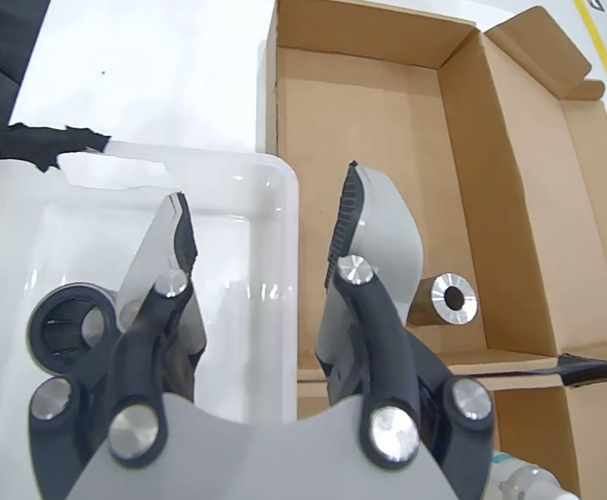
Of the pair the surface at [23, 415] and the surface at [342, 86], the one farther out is the surface at [342, 86].
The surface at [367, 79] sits 0.361 m from the camera.
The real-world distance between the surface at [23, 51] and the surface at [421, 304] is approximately 0.593 m.
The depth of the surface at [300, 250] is 0.309 m.
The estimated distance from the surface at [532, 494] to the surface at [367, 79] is 0.362 m.
